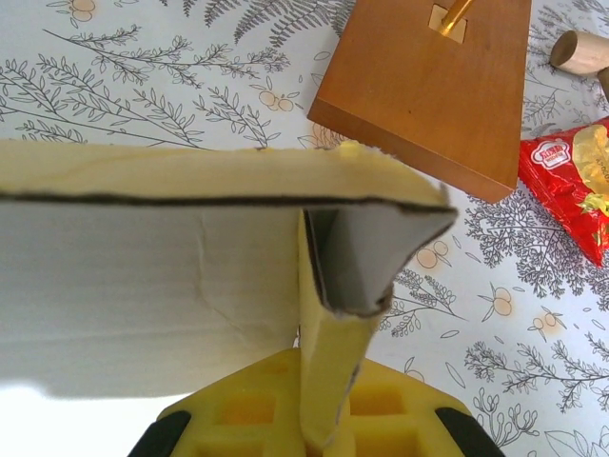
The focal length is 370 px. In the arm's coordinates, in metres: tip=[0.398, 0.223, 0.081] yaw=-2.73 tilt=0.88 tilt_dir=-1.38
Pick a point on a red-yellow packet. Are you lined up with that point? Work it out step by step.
Red-yellow packet: at (563, 168)
Going straight down, the gripper lands at: (270, 378)
Gap right in the image ≈ 0.165 m
Gap up in the image ≈ 0.111 m
Image right, in the arm's axes = (cos(yaw), sin(yaw)) = (cos(-2.73), sin(-2.73)) = (-0.916, -0.400)
Image up, in the arm's axes = (-sin(yaw), cos(yaw)) = (0.400, -0.916)
Move = gap right × image right + gap up × image up = 0.165 × (-0.916, -0.400) + 0.111 × (0.400, -0.916) = (-0.107, -0.168) m
Target = tip + move = (0.398, 0.223) + (-0.107, -0.168) = (0.291, 0.055) m
Length of the move = √((-0.107)² + (-0.168)²) = 0.199 m
Lined up (within 0.02 m)? 0.199 ≥ 0.02, so no
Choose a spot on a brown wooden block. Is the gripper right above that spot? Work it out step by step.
Brown wooden block: at (432, 99)
Going straight down, the gripper lands at: (270, 378)
Gap right in the image ≈ 0.084 m
Gap up in the image ≈ 0.145 m
Image right, in the arm's axes = (cos(yaw), sin(yaw)) = (cos(-2.73), sin(-2.73)) = (-0.916, -0.400)
Image up, in the arm's axes = (-sin(yaw), cos(yaw)) = (0.400, -0.916)
Move = gap right × image right + gap up × image up = 0.084 × (-0.916, -0.400) + 0.145 × (0.400, -0.916) = (-0.019, -0.166) m
Target = tip + move = (0.398, 0.223) + (-0.019, -0.166) = (0.379, 0.057) m
Length of the move = √((-0.019)² + (-0.166)²) = 0.167 m
Lined up (within 0.02 m)? 0.167 ≥ 0.02, so no
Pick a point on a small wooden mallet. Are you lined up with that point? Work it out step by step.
Small wooden mallet: at (580, 52)
Going straight down, the gripper lands at: (270, 378)
Gap right in the image ≈ 0.213 m
Gap up in the image ≈ 0.213 m
Image right, in the arm's axes = (cos(yaw), sin(yaw)) = (cos(-2.73), sin(-2.73)) = (-0.916, -0.400)
Image up, in the arm's axes = (-sin(yaw), cos(yaw)) = (0.400, -0.916)
Move = gap right × image right + gap up × image up = 0.213 × (-0.916, -0.400) + 0.213 × (0.400, -0.916) = (-0.110, -0.280) m
Target = tip + move = (0.398, 0.223) + (-0.110, -0.280) = (0.288, -0.057) m
Length of the move = √((-0.110)² + (-0.280)²) = 0.301 m
Lined up (within 0.02 m)? 0.301 ≥ 0.02, so no
